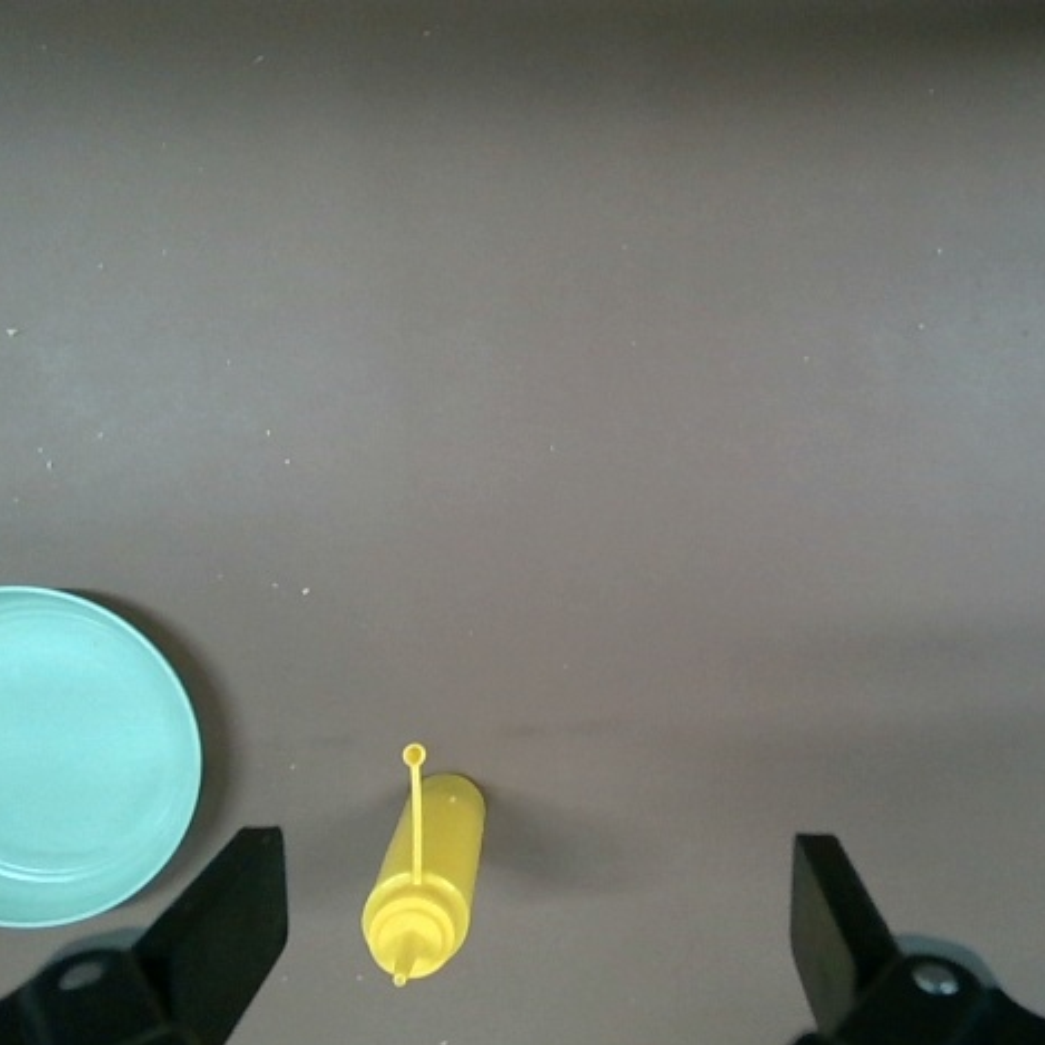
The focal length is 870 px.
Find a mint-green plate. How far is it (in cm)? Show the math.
Location: (43, 729)
Opposite edges: (43, 589), (43, 925)
Span in pixels = 925 - 589 = 336 px
Real span ≈ 19.5 cm
Distance = focal length * real span / span in pixels = 870 * 19.5 / 336 = 50.5 cm
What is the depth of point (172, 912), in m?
0.119
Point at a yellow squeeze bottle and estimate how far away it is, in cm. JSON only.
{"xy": [417, 903], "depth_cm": 37.8}
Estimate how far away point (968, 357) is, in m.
0.515
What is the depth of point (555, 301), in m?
0.503
